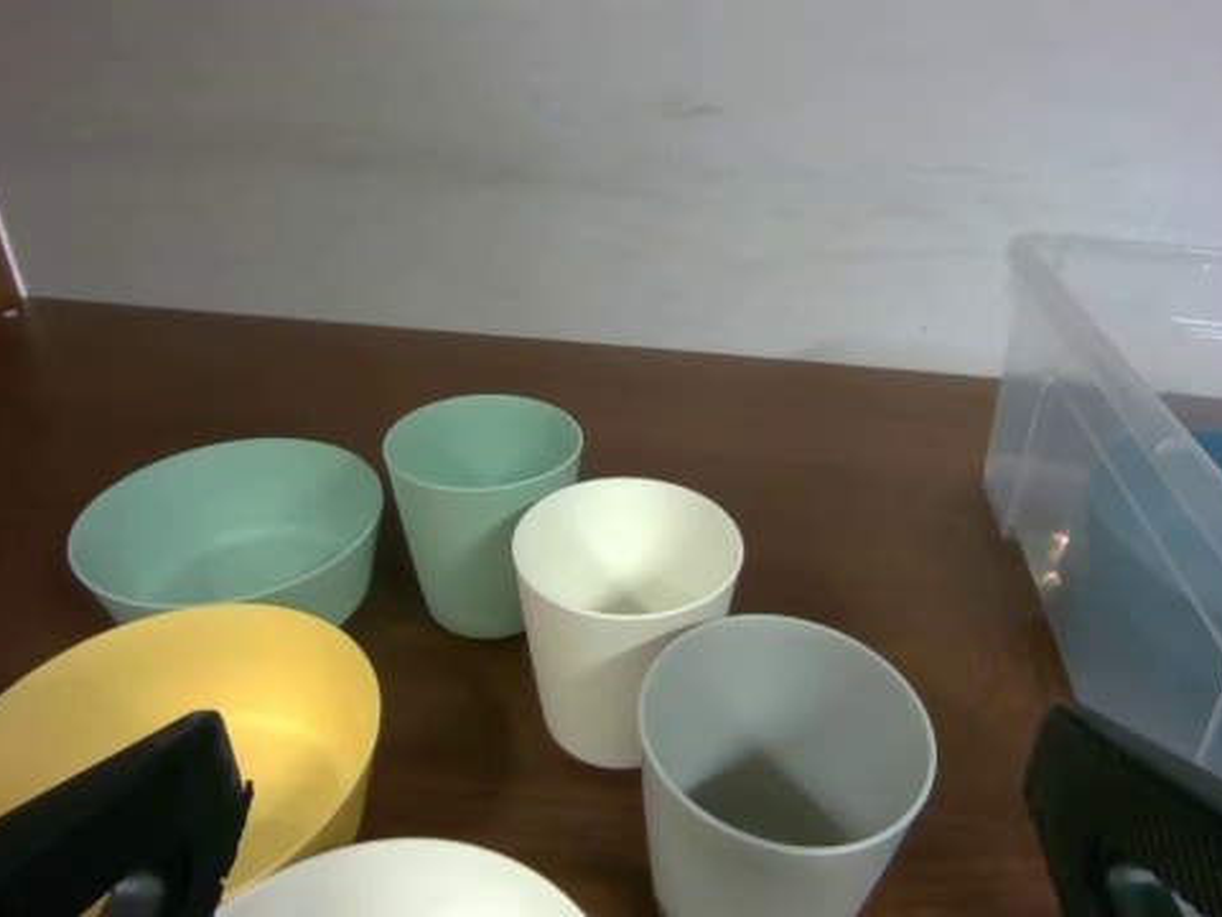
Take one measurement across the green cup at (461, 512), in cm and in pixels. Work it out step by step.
Real span ≈ 9.6 cm
Edge pixels: (428, 606), (503, 395)
Span in the image = √((503 − 428)² + (606 − 395)²) = 224 px
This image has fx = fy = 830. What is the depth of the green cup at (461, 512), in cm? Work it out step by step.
Depth = focal length × real span ÷ span in the image = 830 × 9.6 ÷ 224 = 35.6 cm
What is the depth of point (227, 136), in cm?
58.5
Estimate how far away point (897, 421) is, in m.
0.54
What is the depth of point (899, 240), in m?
0.57
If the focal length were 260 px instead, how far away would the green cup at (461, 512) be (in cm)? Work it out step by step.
Depth = focal length × real span ÷ span in the image = 260 × 9.6 ÷ 224 = 11.1 cm
